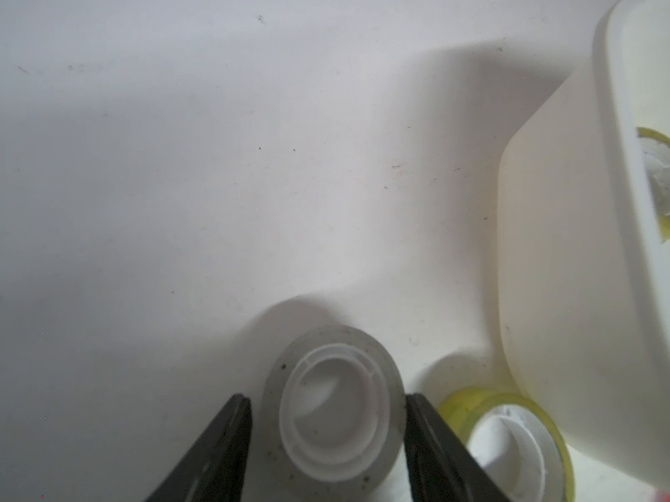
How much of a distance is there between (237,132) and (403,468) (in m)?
0.144

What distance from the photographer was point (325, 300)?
4.48 inches

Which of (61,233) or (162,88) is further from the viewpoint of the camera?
(162,88)

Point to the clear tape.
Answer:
(336, 417)

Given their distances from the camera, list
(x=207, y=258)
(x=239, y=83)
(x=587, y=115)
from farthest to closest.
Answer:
1. (x=239, y=83)
2. (x=207, y=258)
3. (x=587, y=115)

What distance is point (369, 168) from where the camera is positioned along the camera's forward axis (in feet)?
0.440

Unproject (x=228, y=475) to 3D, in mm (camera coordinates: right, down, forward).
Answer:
(-29, 56, 76)

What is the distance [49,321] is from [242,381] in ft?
0.223

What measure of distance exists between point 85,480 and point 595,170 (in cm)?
17.2

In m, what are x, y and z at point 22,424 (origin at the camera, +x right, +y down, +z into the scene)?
(-0.096, 0.050, 0.086)

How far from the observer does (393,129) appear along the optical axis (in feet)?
0.472

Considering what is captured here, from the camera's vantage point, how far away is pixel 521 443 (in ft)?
0.350

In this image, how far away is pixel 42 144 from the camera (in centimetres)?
10.9

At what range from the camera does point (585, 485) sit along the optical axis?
0.374ft

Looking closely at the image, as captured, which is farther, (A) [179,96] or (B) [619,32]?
(A) [179,96]

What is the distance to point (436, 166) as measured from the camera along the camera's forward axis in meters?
0.142

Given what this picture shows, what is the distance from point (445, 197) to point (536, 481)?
0.351ft

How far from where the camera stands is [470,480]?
6.2 cm
